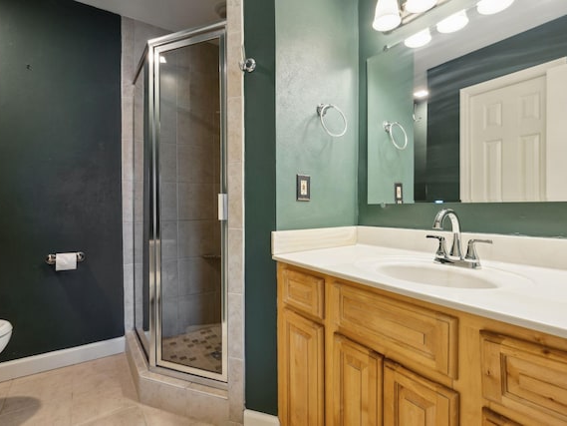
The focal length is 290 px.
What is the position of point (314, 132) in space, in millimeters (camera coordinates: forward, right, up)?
(1435, 152, 397)

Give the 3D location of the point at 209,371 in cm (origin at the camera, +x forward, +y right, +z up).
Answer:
(157, -39, -85)

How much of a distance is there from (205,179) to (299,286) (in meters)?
1.16

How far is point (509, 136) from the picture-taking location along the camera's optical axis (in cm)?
110

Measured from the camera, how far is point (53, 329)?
200cm

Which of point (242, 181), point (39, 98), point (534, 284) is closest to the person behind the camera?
point (534, 284)

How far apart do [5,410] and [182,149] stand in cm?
174

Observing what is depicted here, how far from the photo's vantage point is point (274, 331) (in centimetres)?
130

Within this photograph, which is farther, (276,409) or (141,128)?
(141,128)

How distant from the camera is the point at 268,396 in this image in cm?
132

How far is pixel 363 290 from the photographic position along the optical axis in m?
0.90

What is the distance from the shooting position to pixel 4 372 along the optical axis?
1.84 meters

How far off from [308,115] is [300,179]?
31cm

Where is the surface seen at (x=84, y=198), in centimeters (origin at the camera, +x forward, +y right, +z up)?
(210, -141, 11)

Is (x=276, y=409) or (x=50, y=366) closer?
(x=276, y=409)

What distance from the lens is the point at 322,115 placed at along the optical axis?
1451 millimetres

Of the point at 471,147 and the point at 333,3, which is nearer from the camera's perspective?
the point at 471,147

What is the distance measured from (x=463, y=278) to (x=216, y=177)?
136 centimetres

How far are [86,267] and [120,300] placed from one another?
349mm

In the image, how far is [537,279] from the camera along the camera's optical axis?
2.73 ft

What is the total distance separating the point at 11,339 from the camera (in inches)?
74.1

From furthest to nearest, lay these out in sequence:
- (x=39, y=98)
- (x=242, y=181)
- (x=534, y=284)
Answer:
(x=39, y=98) → (x=242, y=181) → (x=534, y=284)

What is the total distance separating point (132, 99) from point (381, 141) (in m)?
1.90
